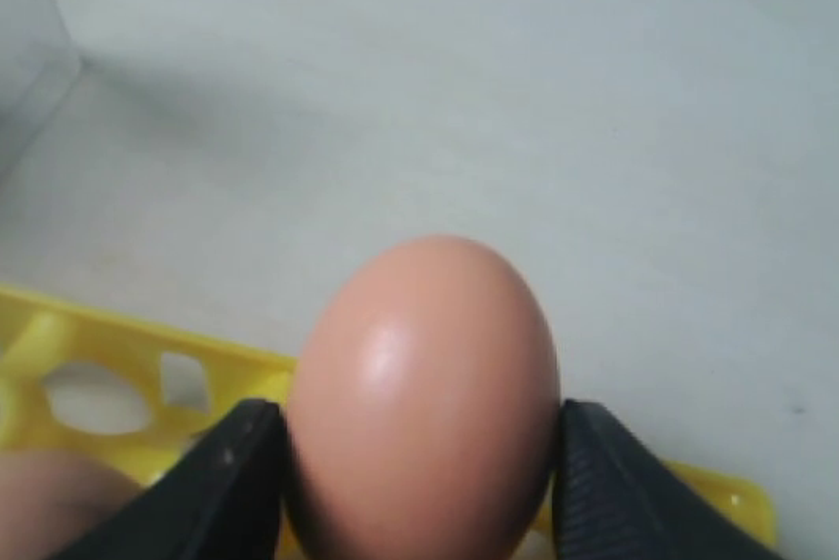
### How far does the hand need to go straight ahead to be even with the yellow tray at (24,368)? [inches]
1.0 in

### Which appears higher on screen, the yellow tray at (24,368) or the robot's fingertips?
the yellow tray at (24,368)

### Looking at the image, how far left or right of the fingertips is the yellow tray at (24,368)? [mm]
left: 72 mm

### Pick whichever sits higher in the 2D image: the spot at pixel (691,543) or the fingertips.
the fingertips

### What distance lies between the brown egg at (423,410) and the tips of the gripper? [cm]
2.1 cm

